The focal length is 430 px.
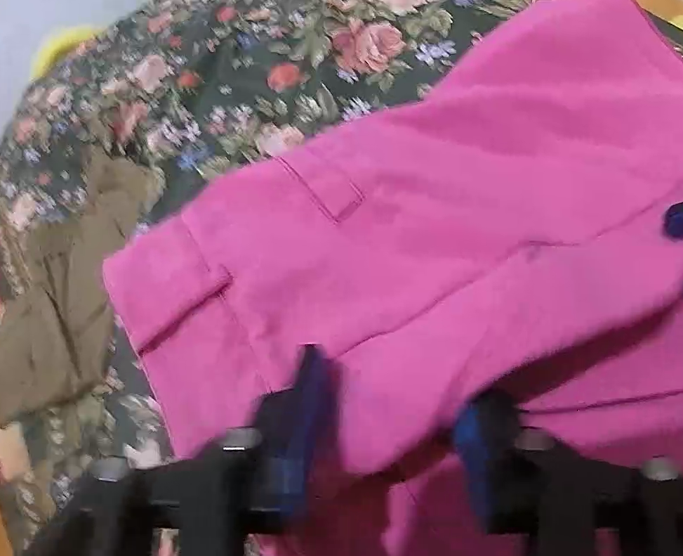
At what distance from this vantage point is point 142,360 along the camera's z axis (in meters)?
0.15

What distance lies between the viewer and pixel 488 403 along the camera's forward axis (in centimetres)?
9.7

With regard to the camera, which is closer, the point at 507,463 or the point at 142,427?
the point at 507,463

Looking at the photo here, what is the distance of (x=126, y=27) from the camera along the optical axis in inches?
22.03

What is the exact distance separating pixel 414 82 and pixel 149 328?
22.8 cm

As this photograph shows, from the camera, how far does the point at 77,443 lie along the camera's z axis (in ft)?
0.97

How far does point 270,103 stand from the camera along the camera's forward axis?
29.8cm

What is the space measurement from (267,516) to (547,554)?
0.05 meters

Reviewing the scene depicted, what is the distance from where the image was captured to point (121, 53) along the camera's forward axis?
0.52 meters

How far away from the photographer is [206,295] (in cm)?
15.2

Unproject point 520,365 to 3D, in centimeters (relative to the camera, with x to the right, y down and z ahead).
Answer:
(5.2, 2.7, 11.8)

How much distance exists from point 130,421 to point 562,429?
0.21 metres

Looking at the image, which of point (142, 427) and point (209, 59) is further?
point (209, 59)

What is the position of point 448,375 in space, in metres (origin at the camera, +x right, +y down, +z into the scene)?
(0.028, 0.026, 0.111)

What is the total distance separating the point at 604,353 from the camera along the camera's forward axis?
0.371ft

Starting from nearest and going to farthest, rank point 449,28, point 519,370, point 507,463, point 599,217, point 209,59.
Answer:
point 507,463 < point 519,370 < point 599,217 < point 449,28 < point 209,59

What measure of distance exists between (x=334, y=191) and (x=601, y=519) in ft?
0.47

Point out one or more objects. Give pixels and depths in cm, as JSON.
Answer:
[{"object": "floral bedspread", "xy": [279, 29], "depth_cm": 33.2}]
